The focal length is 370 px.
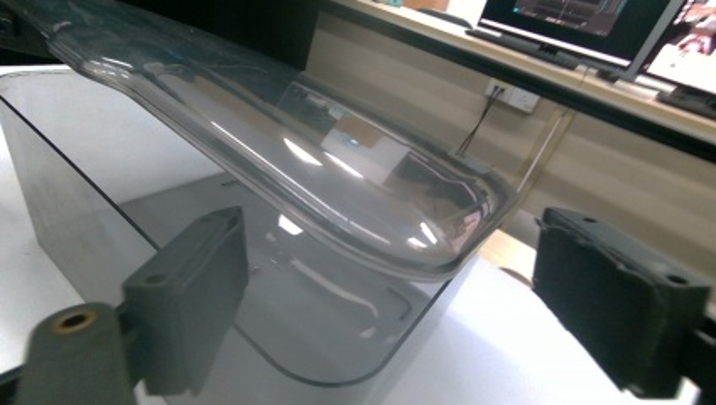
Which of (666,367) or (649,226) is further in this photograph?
(649,226)

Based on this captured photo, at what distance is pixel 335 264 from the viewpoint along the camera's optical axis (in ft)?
0.90

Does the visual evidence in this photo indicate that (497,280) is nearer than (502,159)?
Yes

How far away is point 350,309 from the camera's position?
0.24m

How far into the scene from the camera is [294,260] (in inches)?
10.48

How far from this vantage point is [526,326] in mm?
269

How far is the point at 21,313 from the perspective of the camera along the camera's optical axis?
0.19m

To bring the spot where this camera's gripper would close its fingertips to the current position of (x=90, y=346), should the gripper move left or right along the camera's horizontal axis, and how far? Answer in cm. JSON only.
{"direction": "left", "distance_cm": 4.9}

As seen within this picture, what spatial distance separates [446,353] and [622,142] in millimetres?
1250

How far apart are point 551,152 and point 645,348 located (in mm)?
1390

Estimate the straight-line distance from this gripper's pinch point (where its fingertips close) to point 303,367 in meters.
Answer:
0.13

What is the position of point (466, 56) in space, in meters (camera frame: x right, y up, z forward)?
(0.289, 0.383, 0.964)

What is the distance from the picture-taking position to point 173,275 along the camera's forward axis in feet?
0.21

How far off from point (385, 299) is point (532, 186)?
4.201 ft

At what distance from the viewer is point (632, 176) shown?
3.862ft

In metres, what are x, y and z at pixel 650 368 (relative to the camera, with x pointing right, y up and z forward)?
(0.051, -0.029, 0.063)

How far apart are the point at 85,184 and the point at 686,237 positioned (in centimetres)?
153.1

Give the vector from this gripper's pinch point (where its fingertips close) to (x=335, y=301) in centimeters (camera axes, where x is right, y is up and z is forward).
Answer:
(-2.4, -6.0, 13.2)

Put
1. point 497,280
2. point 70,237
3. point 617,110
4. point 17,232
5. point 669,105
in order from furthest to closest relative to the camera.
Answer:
point 669,105 > point 617,110 > point 497,280 > point 17,232 > point 70,237

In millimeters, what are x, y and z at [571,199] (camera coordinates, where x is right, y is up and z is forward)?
(766, 6, 1306)

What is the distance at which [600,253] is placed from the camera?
0.233 ft

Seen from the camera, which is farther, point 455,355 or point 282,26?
point 282,26

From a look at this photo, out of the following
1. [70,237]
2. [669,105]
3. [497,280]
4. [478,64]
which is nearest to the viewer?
[70,237]

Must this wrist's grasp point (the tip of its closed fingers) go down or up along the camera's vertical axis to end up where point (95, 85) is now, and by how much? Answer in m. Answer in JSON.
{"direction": "up", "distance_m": 0.076}

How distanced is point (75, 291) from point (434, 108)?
1.38 m

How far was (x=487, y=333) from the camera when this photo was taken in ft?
0.83

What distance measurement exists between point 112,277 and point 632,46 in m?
1.69
